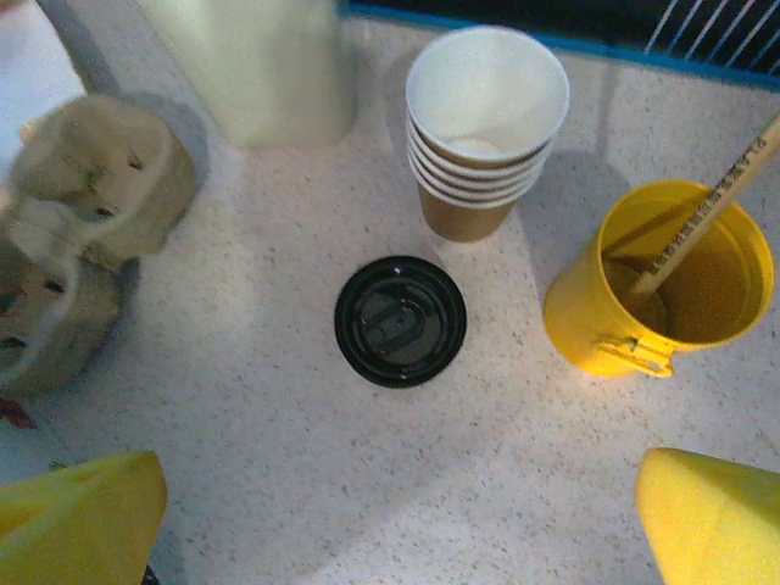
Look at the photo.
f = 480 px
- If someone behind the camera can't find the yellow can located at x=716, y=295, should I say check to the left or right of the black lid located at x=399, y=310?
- Right
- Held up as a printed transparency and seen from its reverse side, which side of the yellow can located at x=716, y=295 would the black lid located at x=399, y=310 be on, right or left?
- Right
